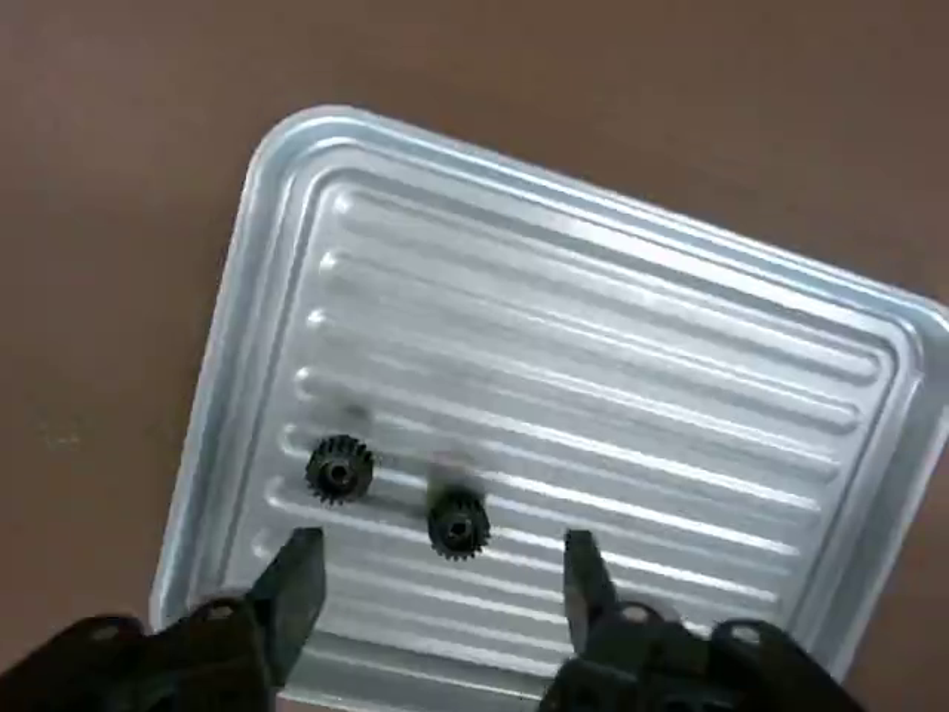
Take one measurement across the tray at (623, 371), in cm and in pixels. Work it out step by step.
Physical size: about 25.5 cm
Edges: (202, 365), (885, 584)
Size in the image = sqrt((885 - 202)^2 + (584 - 365)^2) = 717 px
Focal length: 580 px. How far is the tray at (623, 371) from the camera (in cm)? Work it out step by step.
Distance = focal length * physical size / size in the image = 580 * 25.5 / 717 = 20.6 cm
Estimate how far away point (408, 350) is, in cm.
19.4
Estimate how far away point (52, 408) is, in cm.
19.1
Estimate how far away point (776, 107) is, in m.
0.193
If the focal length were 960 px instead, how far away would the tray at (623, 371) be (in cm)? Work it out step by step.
Distance = focal length * physical size / size in the image = 960 * 25.5 / 717 = 34.1 cm
